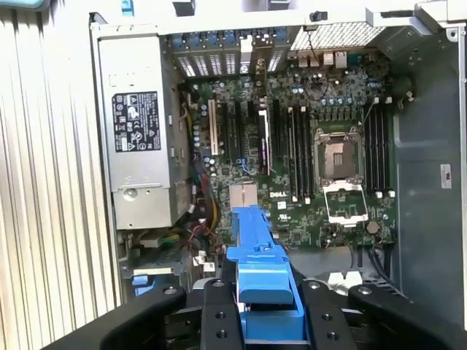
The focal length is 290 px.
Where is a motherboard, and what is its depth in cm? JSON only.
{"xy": [279, 136], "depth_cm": 46.5}
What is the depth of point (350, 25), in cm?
32.1
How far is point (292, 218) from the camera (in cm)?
47.7
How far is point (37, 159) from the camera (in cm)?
49.7
